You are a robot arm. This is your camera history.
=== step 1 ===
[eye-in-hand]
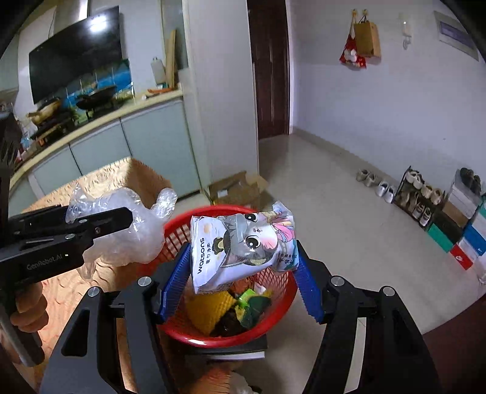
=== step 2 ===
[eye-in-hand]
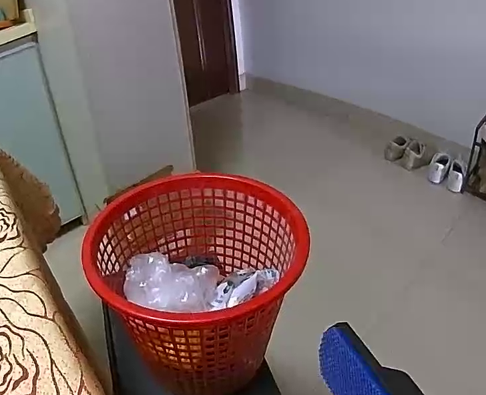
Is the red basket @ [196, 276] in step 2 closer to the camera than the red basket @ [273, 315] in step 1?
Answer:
Nope.
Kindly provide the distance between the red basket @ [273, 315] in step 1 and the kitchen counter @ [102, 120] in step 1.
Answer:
114.3 cm.
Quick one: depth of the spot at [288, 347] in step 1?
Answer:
56.4 cm.
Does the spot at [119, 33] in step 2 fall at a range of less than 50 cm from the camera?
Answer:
Nope.
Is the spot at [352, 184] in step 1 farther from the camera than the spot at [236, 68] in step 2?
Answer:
Nope.
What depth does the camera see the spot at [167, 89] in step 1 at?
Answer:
91.2 cm.
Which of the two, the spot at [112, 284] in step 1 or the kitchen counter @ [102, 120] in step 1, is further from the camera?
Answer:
The kitchen counter @ [102, 120] in step 1.
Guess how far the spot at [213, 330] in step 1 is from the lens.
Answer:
22.7 cm.
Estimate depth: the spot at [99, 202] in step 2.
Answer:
126.7 cm.
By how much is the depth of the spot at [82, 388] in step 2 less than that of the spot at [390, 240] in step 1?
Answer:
66.8 cm.
